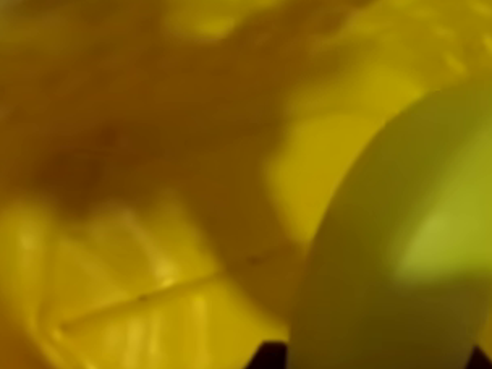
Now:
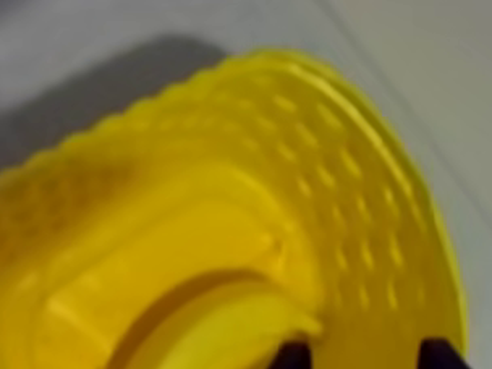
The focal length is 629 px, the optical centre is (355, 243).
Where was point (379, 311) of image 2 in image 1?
out of view
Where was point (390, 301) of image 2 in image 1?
out of view
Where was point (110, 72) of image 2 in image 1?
out of view
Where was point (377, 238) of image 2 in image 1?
out of view
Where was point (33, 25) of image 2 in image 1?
out of view
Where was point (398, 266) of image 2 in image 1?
out of view
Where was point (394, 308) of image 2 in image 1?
out of view
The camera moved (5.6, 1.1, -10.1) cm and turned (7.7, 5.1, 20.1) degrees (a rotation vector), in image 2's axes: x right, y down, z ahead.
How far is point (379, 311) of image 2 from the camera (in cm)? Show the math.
In image 1: out of view, so can't triangulate
Depth ≈ 34.5 cm
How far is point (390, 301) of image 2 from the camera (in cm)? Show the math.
In image 1: out of view, so can't triangulate
Depth ≈ 33.8 cm
